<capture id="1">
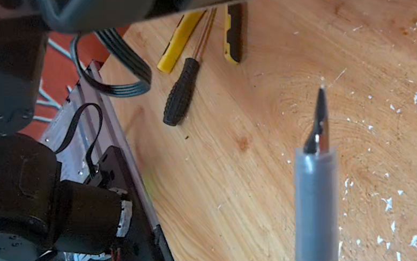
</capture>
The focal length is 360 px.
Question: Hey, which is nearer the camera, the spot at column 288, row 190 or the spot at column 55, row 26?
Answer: The spot at column 55, row 26.

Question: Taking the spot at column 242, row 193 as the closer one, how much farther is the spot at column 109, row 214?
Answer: 0.083 metres.

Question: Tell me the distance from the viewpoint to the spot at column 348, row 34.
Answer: 0.286 metres.

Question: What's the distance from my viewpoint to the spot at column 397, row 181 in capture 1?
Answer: 0.213 metres.

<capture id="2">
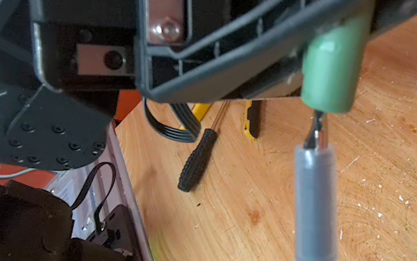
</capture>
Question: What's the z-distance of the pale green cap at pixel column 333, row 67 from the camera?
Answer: 0.077 metres.

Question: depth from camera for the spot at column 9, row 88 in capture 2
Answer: 0.204 metres.

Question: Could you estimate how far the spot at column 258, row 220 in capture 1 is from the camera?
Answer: 0.295 metres.

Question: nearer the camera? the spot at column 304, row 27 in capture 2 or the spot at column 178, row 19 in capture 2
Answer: The spot at column 304, row 27 in capture 2.

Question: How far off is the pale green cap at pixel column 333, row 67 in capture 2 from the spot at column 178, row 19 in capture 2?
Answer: 0.056 metres.

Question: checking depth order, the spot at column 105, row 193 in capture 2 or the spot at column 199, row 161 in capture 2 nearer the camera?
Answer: The spot at column 199, row 161 in capture 2.

